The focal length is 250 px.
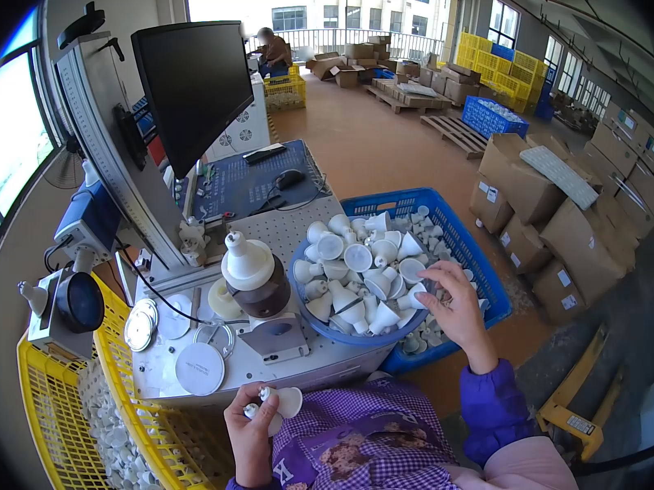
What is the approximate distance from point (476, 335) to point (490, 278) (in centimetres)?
57.5

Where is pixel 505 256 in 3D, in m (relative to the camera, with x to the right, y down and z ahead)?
(1.407, 0.086, 1.612)

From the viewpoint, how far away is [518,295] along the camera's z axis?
143.3cm

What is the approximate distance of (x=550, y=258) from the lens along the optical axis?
3.822 feet

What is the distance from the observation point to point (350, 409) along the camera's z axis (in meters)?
0.58

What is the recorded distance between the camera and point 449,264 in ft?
1.15

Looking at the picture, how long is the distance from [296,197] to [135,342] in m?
0.64

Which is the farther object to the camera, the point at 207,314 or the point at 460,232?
the point at 460,232

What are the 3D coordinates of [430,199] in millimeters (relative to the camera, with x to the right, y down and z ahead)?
(440, -196, 991)

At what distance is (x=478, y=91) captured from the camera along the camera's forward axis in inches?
163.77

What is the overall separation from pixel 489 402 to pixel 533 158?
1.64m

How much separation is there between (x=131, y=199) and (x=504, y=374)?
69.3 centimetres

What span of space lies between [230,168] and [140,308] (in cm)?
63.7

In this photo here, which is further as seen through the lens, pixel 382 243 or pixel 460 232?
pixel 460 232

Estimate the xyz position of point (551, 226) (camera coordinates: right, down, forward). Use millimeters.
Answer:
(1413, -125, 1104)

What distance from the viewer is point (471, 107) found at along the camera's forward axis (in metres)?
3.07

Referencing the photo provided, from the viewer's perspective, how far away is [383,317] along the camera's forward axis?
380 millimetres

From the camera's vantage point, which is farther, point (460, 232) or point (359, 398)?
point (460, 232)

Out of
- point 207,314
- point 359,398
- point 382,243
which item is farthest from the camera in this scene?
point 359,398

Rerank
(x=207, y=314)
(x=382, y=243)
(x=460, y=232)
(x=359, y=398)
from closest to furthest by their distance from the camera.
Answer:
1. (x=382, y=243)
2. (x=207, y=314)
3. (x=359, y=398)
4. (x=460, y=232)

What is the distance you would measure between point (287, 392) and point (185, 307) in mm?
376

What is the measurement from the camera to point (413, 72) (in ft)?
17.61

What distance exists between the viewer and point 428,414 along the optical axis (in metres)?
0.47
